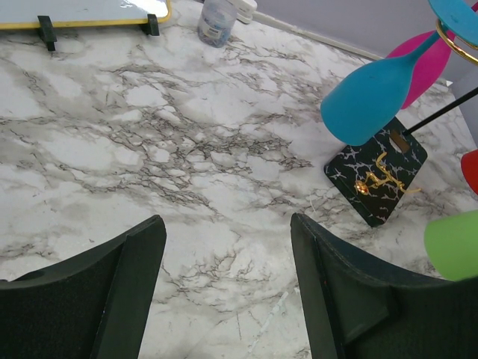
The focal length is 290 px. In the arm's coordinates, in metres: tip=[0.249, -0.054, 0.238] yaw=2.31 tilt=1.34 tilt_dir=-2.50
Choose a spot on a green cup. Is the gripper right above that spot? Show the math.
Green cup: at (450, 235)
Where the gripper would land: (159, 279)
Offset right in the image ≈ 0.303 m
Offset up in the image ≈ 0.042 m
Image right, in the arm's axes = (cos(yaw), sin(yaw)) = (cos(2.31), sin(2.31)) = (-0.674, 0.739)
Image up, in the arm's axes = (-sin(yaw), cos(yaw)) = (-0.739, -0.674)
Move = offset right × image right + offset up × image up = 0.303 × (-0.674, 0.739) + 0.042 × (-0.739, -0.674) = (-0.235, 0.196) m
New position = tip + move = (0.249, -0.054) + (-0.235, 0.196) = (0.014, 0.142) m
Distance to move = √((-0.235)² + 0.196²) = 0.306 m
Lined up (within 0.02 m)? 0.306 ≥ 0.02, so no
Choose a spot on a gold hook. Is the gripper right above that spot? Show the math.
Gold hook: at (362, 187)
Where the gripper would land: (159, 279)
Offset right in the image ≈ 0.320 m
Offset up in the image ≈ 0.163 m
Image right, in the arm's axes = (cos(yaw), sin(yaw)) = (cos(2.31), sin(2.31)) = (-0.674, 0.739)
Image up, in the arm's axes = (-sin(yaw), cos(yaw)) = (-0.739, -0.674)
Move = offset right × image right + offset up × image up = 0.320 × (-0.674, 0.739) + 0.163 × (-0.739, -0.674) = (-0.336, 0.127) m
New position = tip + move = (0.249, -0.054) + (-0.336, 0.127) = (-0.087, 0.073) m
Distance to move = √((-0.336)² + 0.127²) = 0.359 m
Lined up (within 0.02 m)? 0.359 ≥ 0.02, so no
